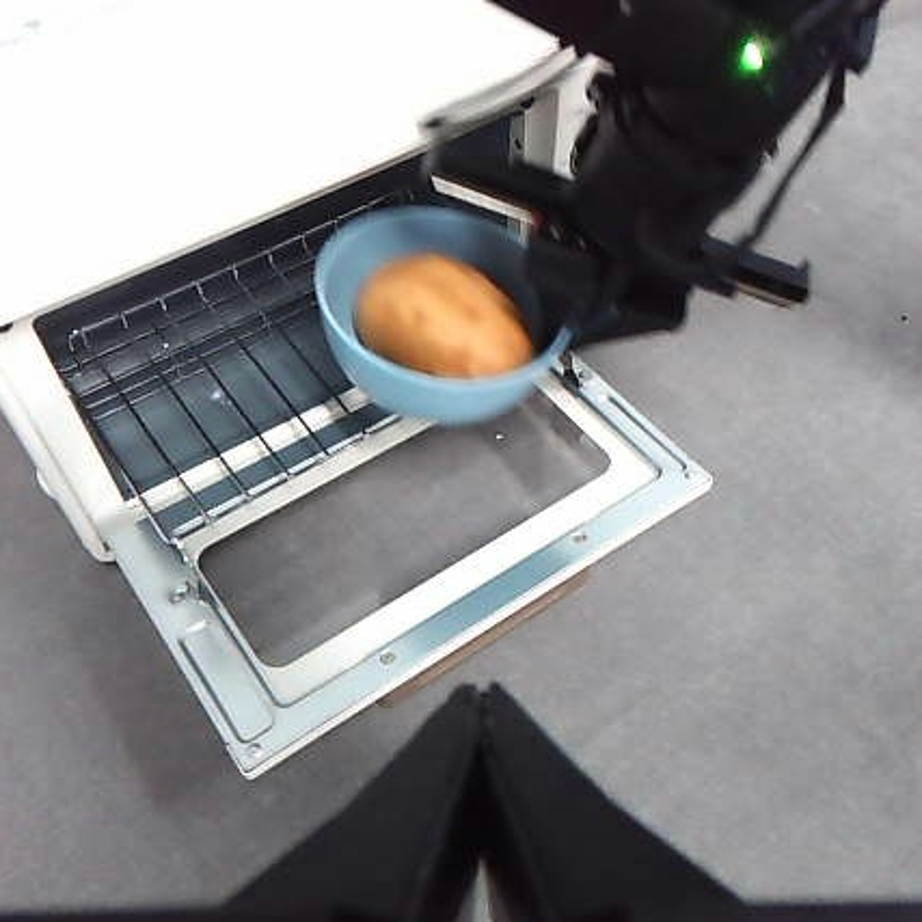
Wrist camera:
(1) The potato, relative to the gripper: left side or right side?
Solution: Left.
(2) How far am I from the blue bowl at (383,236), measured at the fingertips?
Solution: About 0.425 meters.
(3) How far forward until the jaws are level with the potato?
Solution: About 0.368 meters.
